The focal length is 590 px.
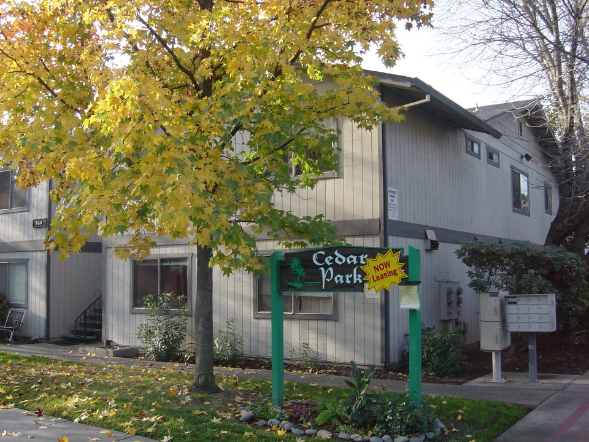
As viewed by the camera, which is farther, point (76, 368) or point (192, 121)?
point (76, 368)

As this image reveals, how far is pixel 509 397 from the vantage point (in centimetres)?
857

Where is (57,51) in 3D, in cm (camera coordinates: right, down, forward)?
(-346, -247, 862)

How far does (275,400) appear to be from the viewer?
766 centimetres

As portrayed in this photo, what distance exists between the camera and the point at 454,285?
1320 cm

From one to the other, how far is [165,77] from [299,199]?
14.5ft

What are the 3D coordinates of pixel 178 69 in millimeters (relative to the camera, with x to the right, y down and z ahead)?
(-1648, -2163, 8414)

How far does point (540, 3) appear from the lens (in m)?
13.0

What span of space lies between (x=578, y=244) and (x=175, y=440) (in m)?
12.5

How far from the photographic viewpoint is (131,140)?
6.61 metres

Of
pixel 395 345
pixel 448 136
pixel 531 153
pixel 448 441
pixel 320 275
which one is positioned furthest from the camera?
pixel 531 153

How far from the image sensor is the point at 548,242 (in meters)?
15.8

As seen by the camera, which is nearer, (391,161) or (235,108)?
(235,108)

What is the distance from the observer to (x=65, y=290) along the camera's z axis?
1691 centimetres

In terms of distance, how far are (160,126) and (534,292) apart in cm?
784

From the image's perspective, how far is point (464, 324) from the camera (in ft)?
44.1

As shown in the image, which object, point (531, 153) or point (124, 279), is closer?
point (124, 279)

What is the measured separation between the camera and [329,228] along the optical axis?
8.79 metres

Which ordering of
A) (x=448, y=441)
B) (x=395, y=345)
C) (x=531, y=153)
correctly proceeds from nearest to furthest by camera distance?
(x=448, y=441) < (x=395, y=345) < (x=531, y=153)

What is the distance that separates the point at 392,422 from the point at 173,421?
262 cm

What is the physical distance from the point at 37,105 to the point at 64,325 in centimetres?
1006

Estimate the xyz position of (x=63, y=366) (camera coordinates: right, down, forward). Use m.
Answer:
(-4.55, 2.86, 11.64)

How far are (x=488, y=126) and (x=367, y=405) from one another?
9.01m
